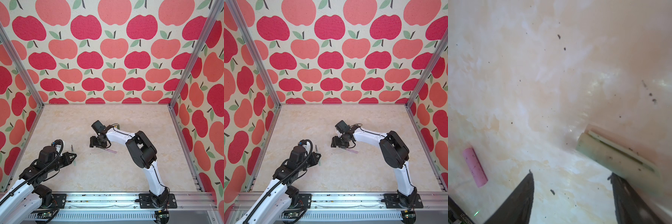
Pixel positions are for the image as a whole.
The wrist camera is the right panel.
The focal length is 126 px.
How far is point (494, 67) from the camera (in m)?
0.128
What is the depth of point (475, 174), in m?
0.188
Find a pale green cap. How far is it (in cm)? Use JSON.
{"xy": [615, 156], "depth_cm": 8.6}
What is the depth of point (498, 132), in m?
0.152
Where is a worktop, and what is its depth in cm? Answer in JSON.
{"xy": [566, 58], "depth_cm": 9.1}
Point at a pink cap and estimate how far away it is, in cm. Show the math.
Position in the image: (474, 169)
Edge pixels: (466, 148), (483, 185)
Size in the image = √((483 - 466)² + (185 - 148)²) = 41 px
True size ≈ 5.8 cm
Depth = focal length × true size / size in the image = 126 × 5.8 / 41 = 17.8 cm
